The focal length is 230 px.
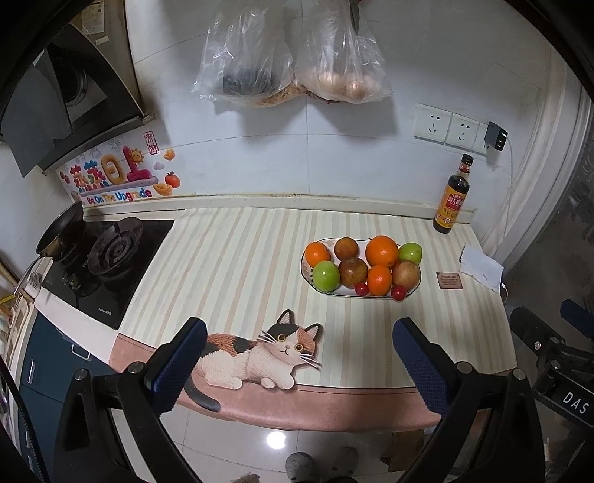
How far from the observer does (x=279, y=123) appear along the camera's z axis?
0.472 meters

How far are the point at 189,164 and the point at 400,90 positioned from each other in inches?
23.20

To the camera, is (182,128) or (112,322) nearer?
(112,322)

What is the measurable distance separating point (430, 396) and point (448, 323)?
442mm

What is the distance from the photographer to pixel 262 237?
59.0 centimetres

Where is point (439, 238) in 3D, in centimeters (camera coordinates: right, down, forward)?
(39.9, -4.2, 55.8)

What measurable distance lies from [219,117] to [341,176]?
35.0 cm

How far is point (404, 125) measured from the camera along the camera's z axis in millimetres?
430

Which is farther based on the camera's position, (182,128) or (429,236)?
(429,236)

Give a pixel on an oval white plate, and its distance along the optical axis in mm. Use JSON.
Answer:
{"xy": [336, 292], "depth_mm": 456}

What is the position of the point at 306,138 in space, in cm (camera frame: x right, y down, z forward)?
(1.8, -27.5, 49.7)

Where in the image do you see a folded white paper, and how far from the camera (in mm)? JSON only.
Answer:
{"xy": [481, 268], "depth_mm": 457}

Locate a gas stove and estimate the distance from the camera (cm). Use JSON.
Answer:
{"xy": [111, 256], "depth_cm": 54.3}

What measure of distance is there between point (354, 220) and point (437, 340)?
0.380m

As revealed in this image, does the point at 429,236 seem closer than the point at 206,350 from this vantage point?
No

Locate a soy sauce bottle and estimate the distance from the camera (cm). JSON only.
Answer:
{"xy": [453, 195], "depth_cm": 47.8}

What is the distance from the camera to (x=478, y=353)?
0.342 m

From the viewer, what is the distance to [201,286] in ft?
1.630

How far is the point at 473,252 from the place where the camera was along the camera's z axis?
48.4cm

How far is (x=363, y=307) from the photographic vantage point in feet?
1.464

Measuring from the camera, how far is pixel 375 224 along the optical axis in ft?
1.972
